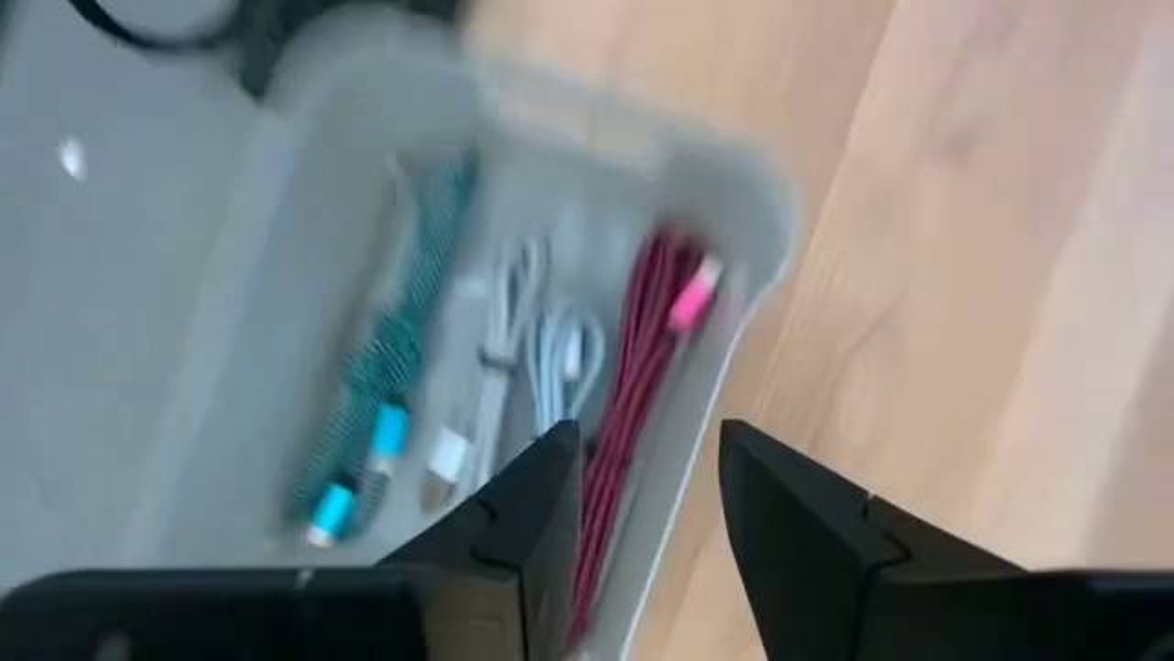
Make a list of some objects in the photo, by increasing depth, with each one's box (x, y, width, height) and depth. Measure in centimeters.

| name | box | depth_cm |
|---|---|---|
| white plastic bin | [31, 9, 765, 650] | 17.6 |
| red braided cable | [569, 230, 134, 416] | 20.9 |
| teal braided cable | [294, 154, 183, 382] | 21.1 |
| white usb cable | [526, 301, 79, 136] | 21.7 |
| white usb cable | [473, 239, 75, 249] | 22.1 |

